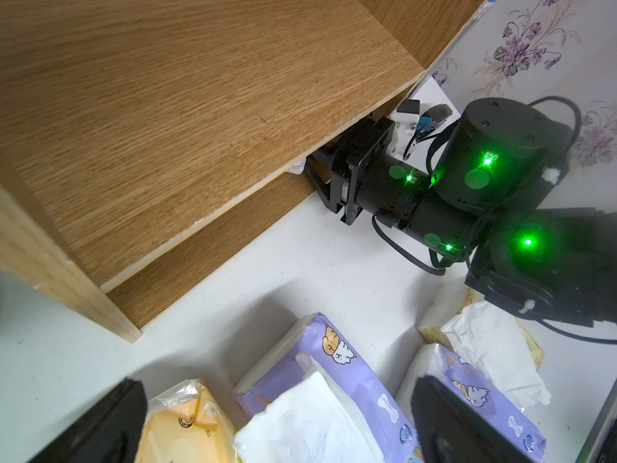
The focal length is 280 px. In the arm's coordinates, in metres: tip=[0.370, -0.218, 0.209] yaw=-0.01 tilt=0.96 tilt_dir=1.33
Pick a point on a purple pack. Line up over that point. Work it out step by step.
Purple pack: pixel (315, 337)
Where the gripper would land: (213, 382)
Offset right in the picture ≈ 0.080 m
Offset up in the picture ≈ 0.034 m
Picture right, in the arm's axes = (cos(yaw), sin(yaw)) = (cos(-0.01), sin(-0.01)) = (1.000, -0.010)
Picture up, in the arm's axes = (-sin(yaw), cos(yaw)) = (0.010, 1.000)
Move = offset right * picture right + offset up * picture up = 0.080 * (1.000, -0.010) + 0.034 * (0.010, 1.000) = (0.080, 0.033) m
Goal = tip + move = (0.370, -0.218) + (0.080, 0.033) = (0.450, -0.185) m
Distance to move = sqrt(0.080^2 + 0.033^2) = 0.087 m
Lined up before moving (within 0.02 m)? 0.087 >= 0.02, so no
